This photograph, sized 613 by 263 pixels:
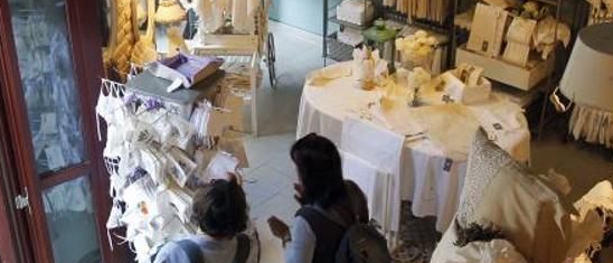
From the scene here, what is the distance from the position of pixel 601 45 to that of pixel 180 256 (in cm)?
181

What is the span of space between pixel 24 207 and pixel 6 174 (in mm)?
231

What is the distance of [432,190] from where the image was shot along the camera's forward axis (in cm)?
574

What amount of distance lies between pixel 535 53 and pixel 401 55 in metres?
1.01

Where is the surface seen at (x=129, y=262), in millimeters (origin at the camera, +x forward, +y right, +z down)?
(5526, -1025, 756)

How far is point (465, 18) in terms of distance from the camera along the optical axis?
25.5 feet

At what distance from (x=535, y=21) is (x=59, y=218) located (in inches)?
153

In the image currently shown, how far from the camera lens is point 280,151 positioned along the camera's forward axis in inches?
290

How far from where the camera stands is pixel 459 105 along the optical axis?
6043mm

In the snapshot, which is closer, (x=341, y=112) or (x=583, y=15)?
(x=341, y=112)

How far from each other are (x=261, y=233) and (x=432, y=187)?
1.24 metres

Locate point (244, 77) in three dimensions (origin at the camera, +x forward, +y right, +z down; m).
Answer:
(6.97, -0.45, -0.38)

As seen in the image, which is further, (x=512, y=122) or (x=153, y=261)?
(x=512, y=122)

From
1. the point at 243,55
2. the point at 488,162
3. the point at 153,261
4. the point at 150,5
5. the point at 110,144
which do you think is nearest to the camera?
the point at 488,162

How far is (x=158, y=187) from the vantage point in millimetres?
4783

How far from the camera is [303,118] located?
6263 mm

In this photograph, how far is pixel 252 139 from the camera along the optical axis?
7.52 metres

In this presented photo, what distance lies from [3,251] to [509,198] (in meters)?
2.96

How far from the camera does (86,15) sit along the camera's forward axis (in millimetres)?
4793

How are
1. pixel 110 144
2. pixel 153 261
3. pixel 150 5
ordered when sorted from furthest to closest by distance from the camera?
1. pixel 150 5
2. pixel 110 144
3. pixel 153 261

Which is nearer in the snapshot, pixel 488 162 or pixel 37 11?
pixel 488 162

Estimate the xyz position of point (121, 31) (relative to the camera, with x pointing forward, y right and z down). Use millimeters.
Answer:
(5453, -1048, -562)

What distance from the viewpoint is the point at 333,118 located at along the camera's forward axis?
6.03 m
